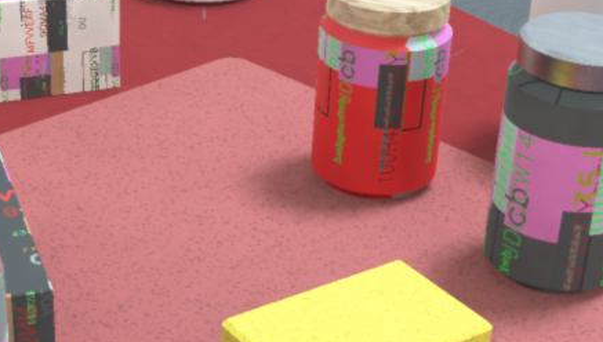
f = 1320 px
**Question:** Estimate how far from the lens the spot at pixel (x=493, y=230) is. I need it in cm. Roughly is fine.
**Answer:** 58 cm.

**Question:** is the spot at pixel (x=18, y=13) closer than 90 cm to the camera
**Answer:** Yes.

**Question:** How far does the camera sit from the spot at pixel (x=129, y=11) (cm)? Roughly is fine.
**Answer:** 86 cm.

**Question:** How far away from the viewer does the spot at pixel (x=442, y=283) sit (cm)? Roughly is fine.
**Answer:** 58 cm.

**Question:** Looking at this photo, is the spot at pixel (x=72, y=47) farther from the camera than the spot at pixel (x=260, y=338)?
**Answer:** Yes.

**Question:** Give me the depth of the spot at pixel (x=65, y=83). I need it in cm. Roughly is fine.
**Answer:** 73 cm.

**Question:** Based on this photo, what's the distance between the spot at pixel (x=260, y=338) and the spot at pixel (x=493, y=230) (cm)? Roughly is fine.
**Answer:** 15 cm.

